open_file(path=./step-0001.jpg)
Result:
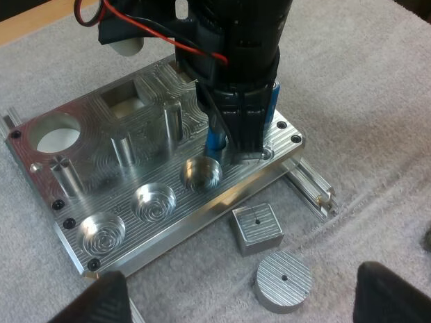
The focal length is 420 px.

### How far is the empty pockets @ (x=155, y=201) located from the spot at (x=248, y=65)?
16.7cm.

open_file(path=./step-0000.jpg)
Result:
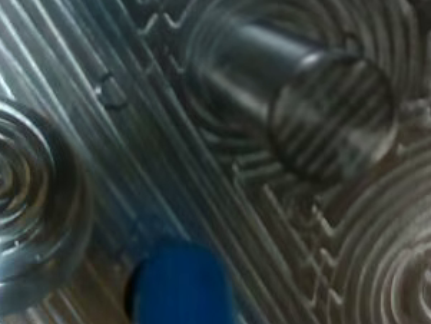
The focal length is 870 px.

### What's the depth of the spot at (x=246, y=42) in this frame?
14.1cm.

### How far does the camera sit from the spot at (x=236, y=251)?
15.9cm.

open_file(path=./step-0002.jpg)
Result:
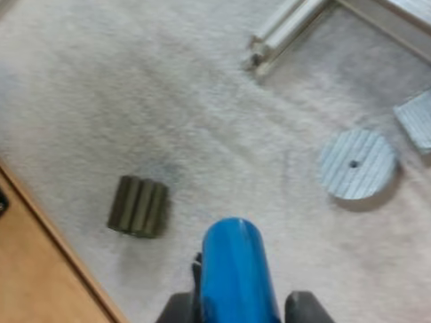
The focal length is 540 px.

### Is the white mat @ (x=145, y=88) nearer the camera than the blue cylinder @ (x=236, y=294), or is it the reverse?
The blue cylinder.

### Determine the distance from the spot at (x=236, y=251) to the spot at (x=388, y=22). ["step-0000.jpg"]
4.8cm.

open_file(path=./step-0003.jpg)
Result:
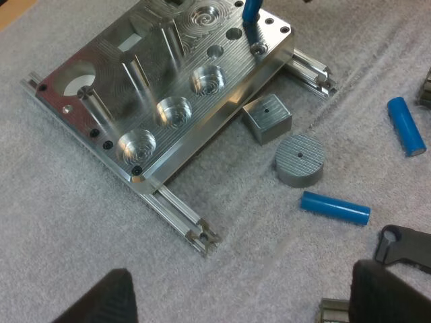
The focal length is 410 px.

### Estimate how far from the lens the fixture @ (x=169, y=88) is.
43.9cm.

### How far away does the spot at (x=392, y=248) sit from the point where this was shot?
37.8cm.

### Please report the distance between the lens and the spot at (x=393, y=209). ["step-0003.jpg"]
40.6cm.

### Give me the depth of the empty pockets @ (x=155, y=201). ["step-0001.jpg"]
38.5cm.

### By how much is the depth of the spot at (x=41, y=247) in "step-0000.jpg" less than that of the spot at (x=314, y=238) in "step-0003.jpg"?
25.0cm.

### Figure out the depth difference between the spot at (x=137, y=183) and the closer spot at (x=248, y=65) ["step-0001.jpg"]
12.2cm.

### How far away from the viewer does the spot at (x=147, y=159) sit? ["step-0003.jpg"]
40.4cm.

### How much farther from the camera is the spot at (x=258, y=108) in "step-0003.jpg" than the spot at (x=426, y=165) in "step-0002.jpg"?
8.7cm.

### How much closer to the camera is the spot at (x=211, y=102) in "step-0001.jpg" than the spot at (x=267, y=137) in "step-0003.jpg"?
14.5cm.

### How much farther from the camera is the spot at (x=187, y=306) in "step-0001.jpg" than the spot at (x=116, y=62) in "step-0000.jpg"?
24.3cm.

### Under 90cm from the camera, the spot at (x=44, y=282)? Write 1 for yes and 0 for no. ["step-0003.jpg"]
1

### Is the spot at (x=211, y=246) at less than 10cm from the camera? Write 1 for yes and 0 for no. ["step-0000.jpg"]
0

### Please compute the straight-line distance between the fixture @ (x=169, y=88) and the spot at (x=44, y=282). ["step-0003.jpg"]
23.8cm.

